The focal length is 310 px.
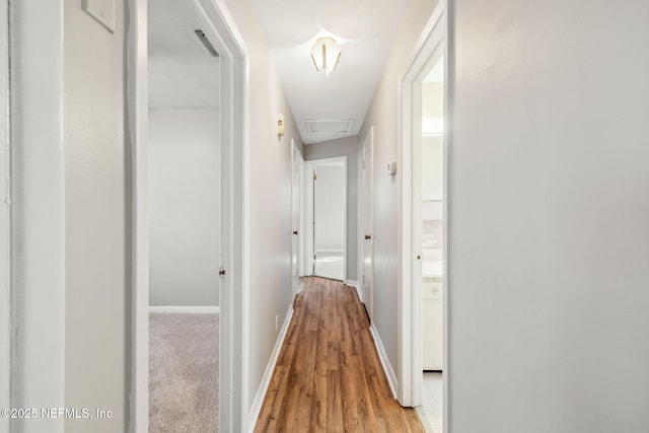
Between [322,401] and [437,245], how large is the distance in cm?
164

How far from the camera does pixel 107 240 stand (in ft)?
2.15

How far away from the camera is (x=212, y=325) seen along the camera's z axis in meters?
3.45

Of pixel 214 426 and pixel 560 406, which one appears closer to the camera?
pixel 560 406

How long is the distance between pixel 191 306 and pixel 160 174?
66.6 inches

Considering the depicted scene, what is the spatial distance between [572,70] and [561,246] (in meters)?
0.34

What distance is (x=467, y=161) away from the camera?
1.03m

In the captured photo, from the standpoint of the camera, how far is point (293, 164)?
12.8 feet

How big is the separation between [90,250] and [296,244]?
385 cm

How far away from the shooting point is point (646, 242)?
1.50 feet

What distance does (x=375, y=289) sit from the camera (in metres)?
3.13

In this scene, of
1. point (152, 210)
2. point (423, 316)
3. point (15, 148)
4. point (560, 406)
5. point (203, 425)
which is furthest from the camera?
point (152, 210)

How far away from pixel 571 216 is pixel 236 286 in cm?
143

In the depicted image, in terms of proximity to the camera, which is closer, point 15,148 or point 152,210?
point 15,148

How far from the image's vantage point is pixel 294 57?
2.44 meters

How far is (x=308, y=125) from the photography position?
434cm

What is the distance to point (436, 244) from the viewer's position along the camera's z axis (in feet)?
9.30

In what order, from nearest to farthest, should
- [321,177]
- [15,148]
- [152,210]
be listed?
1. [15,148]
2. [152,210]
3. [321,177]

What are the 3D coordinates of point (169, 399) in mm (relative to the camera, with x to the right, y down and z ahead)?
(-1036, 1223, 2047)

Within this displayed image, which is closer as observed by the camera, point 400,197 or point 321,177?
point 400,197

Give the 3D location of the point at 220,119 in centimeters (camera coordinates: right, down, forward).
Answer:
(-55, -51, 160)

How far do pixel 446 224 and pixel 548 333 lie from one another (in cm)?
56

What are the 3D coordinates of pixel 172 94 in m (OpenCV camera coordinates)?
(-1.67, -1.34, 3.37)
